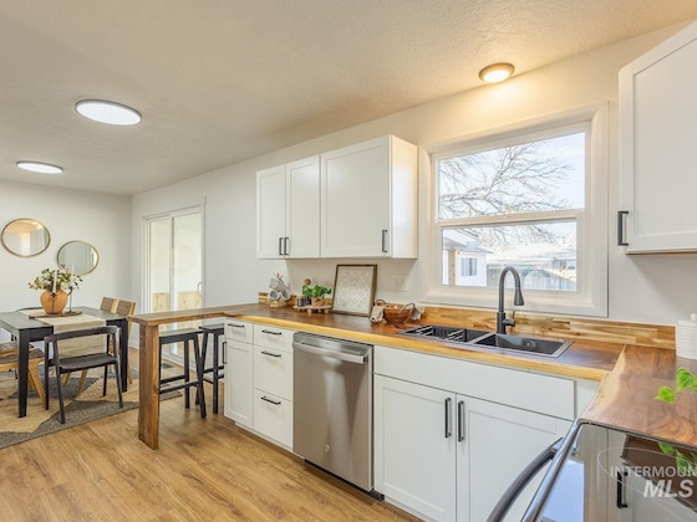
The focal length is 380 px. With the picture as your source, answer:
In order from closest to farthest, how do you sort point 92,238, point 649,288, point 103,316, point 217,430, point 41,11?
point 41,11 < point 649,288 < point 217,430 < point 103,316 < point 92,238

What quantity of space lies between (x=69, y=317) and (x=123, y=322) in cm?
54

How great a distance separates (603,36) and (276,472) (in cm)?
298

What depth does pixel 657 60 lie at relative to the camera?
1.53 metres

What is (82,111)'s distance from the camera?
2.51 meters

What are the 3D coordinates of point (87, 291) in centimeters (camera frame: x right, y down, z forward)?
(-378, 44, 535)

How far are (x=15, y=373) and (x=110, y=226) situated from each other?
7.57 feet

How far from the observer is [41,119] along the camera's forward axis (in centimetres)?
272

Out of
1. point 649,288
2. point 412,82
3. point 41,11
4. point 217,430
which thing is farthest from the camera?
point 217,430

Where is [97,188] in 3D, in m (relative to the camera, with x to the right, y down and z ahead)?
(-3.51, -1.02, 5.17)

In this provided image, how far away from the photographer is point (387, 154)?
7.99 ft

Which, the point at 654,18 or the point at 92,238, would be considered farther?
the point at 92,238

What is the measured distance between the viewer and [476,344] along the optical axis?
188cm

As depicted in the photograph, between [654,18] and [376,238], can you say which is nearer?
[654,18]

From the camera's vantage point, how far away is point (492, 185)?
2417mm

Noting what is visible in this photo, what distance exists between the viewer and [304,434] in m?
2.36

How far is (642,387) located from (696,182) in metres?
0.76

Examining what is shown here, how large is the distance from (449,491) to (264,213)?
2.46 meters

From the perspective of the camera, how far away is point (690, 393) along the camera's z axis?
4.10 ft

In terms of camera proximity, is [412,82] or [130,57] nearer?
[130,57]

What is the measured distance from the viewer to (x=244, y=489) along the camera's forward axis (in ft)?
7.13

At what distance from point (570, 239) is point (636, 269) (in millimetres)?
337

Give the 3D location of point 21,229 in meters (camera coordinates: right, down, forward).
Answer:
(-4.21, -0.41, 4.72)
